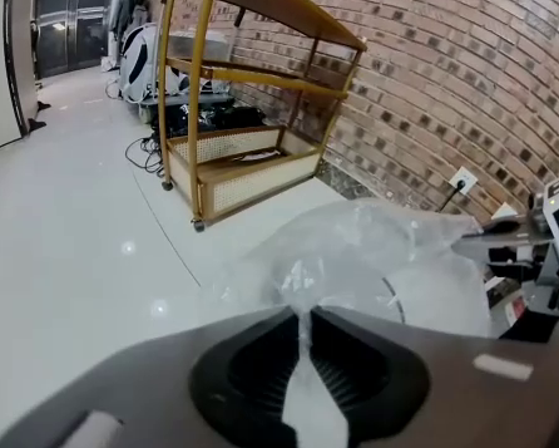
Operator: Camera-to-spot at pixel <218, 173> range?
Robot: 29.8 in
Operator: Need depth of the spot at pixel <352, 323> from the camera.
Robot: 3.1 in
Operator: How far does the spot at pixel <236, 254> lie from the point of view of this shot?
Robot: 22.5 in
Operator: Pick the farther one: the spot at pixel <232, 92> or the spot at pixel <317, 136>.
Robot: The spot at pixel <232, 92>
